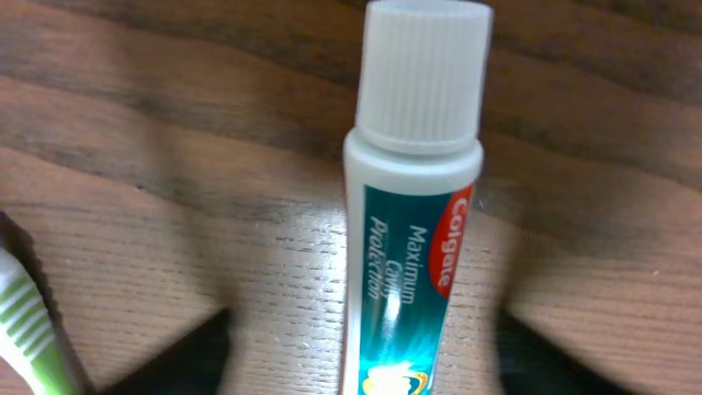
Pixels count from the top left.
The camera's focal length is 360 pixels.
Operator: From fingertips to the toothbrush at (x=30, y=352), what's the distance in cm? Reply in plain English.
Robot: The gap from the gripper tips to the toothbrush at (x=30, y=352) is around 8.3 cm.
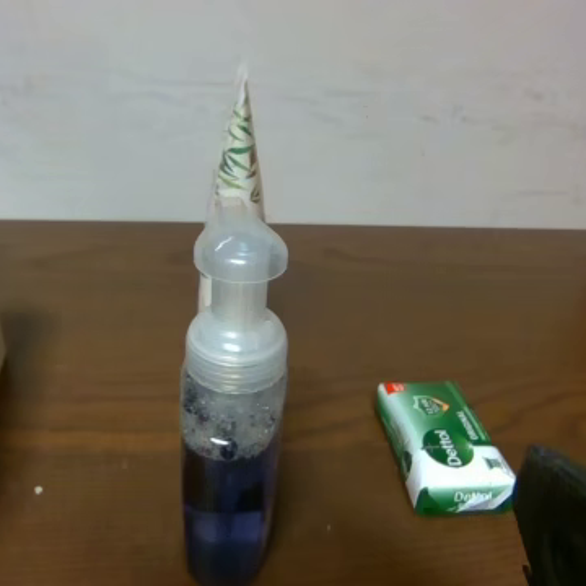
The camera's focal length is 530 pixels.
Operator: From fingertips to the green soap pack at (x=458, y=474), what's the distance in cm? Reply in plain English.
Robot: The gap from the gripper tips to the green soap pack at (x=458, y=474) is around 22.6 cm.
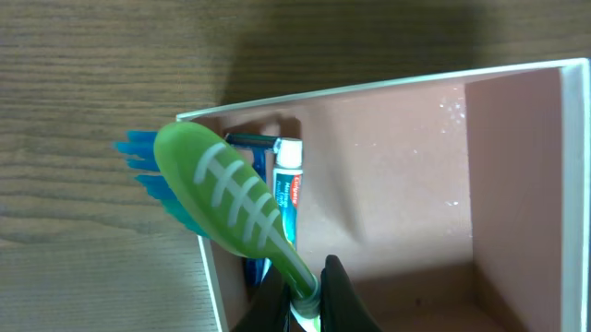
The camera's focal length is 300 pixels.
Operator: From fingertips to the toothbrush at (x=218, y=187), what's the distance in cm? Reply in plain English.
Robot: The gap from the gripper tips to the toothbrush at (x=218, y=187) is around 4.6 cm.
